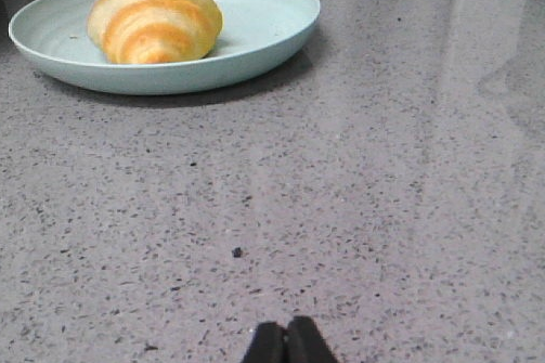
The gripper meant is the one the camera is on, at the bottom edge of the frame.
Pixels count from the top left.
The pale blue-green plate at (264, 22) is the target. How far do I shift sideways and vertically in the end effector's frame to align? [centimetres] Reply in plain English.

To line the gripper up with the pale blue-green plate at (264, 22) in its own frame, it should move 1.4 centimetres left and 6.6 centimetres up.

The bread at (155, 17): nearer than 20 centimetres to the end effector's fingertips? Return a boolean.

false

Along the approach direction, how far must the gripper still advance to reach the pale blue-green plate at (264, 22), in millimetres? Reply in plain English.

In the pointing direction, the distance still to close between the jaws and the pale blue-green plate at (264, 22) is 329 millimetres.

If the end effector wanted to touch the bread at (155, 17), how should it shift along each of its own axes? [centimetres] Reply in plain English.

Measured from the fingertips in the end effector's frame, the bread at (155, 17) lies 7.6 centimetres left, 6.9 centimetres up and 23.8 centimetres forward.

